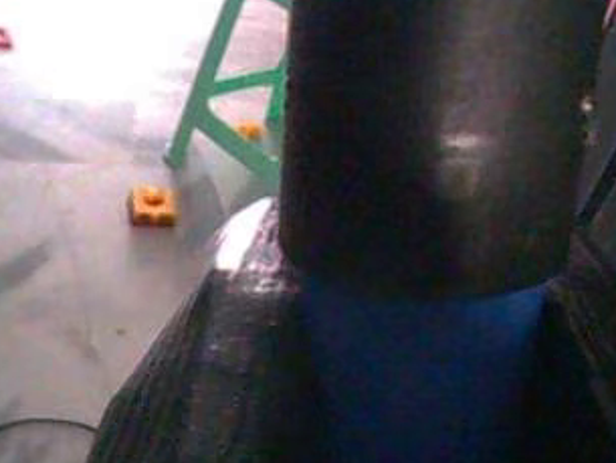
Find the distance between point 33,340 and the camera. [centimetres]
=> Around 105.8 centimetres.
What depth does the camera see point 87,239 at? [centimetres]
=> Around 122.5 centimetres.
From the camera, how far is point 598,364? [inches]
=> Around 2.5 inches.
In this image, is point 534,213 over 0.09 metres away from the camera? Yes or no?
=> No.
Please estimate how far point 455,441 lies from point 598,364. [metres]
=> Around 0.013 metres.
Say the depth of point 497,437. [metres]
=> Around 0.070 metres.
